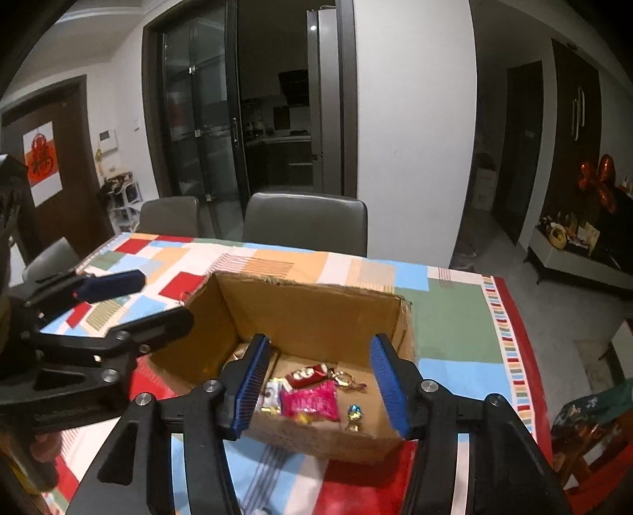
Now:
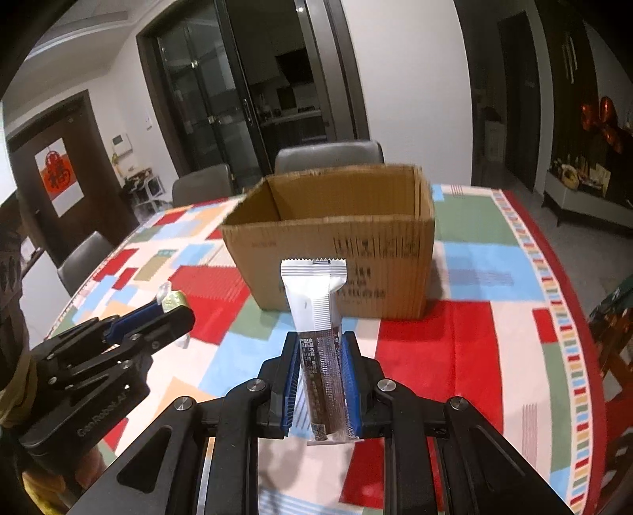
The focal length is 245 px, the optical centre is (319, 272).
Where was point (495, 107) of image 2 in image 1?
[490, 153]
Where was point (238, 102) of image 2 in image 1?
[228, 119]
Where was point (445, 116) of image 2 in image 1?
[441, 168]
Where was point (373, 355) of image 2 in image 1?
[316, 496]
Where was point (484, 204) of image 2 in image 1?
[471, 296]
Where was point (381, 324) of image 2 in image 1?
[329, 464]
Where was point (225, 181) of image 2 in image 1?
[193, 216]
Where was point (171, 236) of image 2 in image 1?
hidden
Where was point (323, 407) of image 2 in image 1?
moved
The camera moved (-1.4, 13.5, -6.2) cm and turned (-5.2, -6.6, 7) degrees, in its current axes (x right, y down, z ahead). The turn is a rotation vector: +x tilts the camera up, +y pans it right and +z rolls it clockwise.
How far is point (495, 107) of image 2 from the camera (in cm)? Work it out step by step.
Match in image 1: (490, 153)
Lens distortion: too large to triangulate
Depth ~ 201.6 cm
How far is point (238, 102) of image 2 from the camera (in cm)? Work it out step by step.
Match in image 1: (228, 119)
Lens distortion: too large to triangulate
Depth ~ 130.3 cm
